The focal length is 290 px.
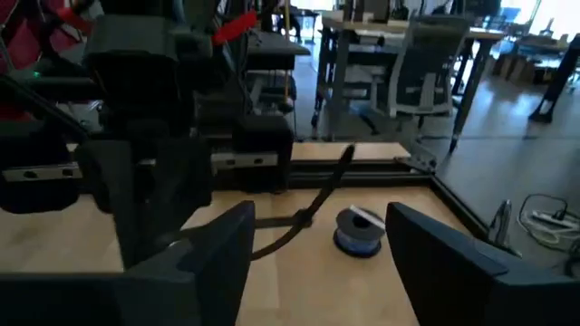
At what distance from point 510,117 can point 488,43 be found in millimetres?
1638

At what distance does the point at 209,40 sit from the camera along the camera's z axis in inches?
8.09

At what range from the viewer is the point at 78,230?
39.9cm

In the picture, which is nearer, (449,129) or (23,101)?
(23,101)

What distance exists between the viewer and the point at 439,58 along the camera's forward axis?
2119mm

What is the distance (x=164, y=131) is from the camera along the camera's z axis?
208mm

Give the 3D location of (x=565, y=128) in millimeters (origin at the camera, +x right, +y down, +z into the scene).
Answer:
(3144, -423, 3363)

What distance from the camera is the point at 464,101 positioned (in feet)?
8.627

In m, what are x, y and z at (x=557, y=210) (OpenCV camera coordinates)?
(1.711, 0.298, 1.880)

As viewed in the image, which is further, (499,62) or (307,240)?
(499,62)

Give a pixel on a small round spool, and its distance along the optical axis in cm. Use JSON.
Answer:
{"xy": [359, 230], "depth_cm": 38.7}

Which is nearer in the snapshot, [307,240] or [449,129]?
[307,240]

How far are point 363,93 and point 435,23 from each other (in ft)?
3.685

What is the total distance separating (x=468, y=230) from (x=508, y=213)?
0.195 ft

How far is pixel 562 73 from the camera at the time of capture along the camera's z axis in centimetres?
349.7

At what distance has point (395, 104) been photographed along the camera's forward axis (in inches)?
85.58

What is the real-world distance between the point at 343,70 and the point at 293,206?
7.068ft

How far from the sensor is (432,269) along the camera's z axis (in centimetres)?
7.6
